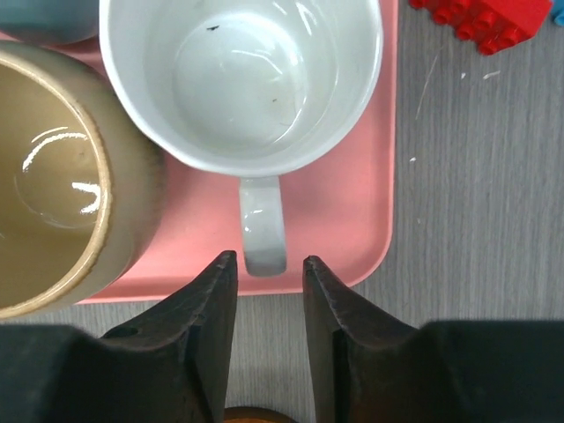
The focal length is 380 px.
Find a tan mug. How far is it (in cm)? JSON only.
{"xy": [35, 166], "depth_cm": 17.0}
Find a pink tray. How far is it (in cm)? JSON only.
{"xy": [337, 193], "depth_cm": 21.7}
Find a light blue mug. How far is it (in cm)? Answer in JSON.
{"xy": [46, 22], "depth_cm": 13.7}
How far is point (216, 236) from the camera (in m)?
0.21
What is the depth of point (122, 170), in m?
0.12
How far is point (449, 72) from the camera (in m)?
0.22
